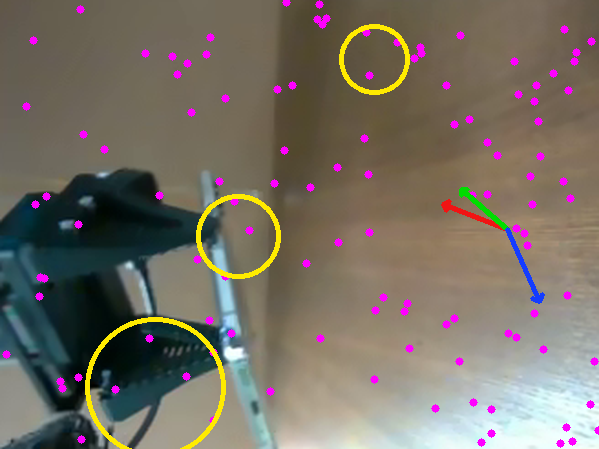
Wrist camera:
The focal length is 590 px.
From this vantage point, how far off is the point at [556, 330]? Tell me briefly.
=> 333 mm, roughly.
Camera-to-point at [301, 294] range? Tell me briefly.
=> I'd say 798 mm.
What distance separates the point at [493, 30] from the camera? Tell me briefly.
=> It's 409 mm away.
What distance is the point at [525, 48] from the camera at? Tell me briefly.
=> About 376 mm from the camera.
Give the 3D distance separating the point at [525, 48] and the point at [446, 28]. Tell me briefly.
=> Somewhere around 112 mm.
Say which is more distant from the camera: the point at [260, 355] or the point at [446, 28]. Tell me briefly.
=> Farther: the point at [260, 355]
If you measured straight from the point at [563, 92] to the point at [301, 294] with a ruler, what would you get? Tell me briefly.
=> Approximately 514 mm.
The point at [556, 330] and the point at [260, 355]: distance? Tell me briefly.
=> About 681 mm, straight-line.
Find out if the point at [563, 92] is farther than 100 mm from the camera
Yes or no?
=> yes
